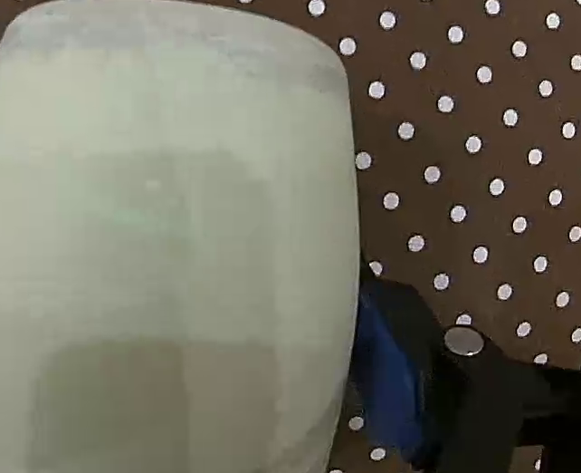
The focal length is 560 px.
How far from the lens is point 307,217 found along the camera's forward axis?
0.08 m

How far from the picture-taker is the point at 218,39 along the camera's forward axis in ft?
0.25

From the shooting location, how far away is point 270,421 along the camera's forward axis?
77mm

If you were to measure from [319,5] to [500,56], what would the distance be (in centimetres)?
4.6

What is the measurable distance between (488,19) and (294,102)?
0.07 metres

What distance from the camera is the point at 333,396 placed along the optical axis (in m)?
0.09

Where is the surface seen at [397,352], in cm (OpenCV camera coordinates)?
(1.7, 1.8, 8.5)

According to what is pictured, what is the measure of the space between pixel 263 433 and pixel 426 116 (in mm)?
81

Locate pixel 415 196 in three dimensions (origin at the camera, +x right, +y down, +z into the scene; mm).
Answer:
(30, -8, 130)

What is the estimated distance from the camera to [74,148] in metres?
0.07

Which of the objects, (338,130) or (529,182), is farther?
(529,182)

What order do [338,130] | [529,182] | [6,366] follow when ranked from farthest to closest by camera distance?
[529,182] → [338,130] → [6,366]

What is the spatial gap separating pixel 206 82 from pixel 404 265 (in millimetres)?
76

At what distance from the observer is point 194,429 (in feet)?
0.24

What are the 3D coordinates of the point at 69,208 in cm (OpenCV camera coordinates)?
(-2.9, -0.3, 7.0)

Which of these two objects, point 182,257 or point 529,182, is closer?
point 182,257

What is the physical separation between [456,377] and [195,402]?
3.8cm

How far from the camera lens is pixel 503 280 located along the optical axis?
0.13 metres

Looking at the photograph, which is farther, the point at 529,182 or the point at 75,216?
the point at 529,182

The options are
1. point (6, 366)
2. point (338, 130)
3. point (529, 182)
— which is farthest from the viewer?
point (529, 182)

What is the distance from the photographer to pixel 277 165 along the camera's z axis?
79 millimetres

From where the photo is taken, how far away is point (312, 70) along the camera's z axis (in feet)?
0.28
